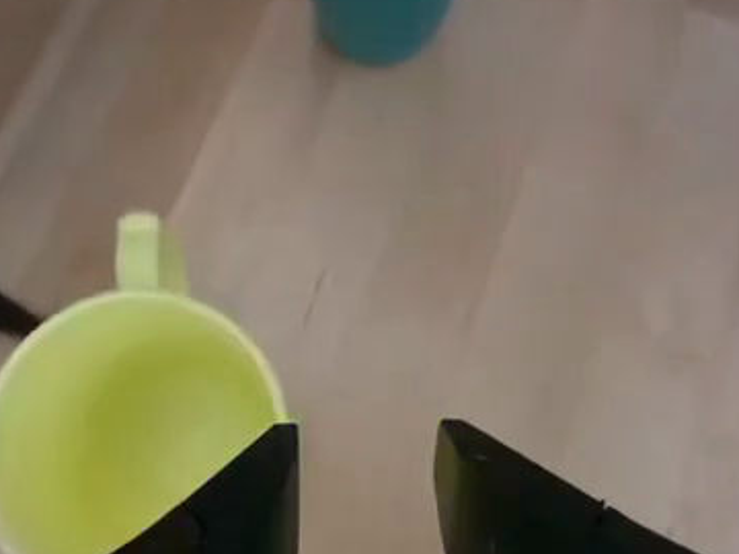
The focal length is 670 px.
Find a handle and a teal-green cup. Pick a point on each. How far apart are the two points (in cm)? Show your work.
Handle: at (150, 259), depth ≈ 20.6 cm
Teal-green cup: at (382, 7), depth ≈ 26.5 cm
Gap in the image plane ≈ 13.5 cm
Depth gap = 26.5 − 20.6 = 5.9 cm
Total distance = √(gap in the image plane² + depth gap²) = √(13.5² + 5.9²) = 14.7 cm
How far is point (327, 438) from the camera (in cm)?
26.6
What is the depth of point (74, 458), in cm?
21.9
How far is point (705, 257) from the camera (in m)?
0.278
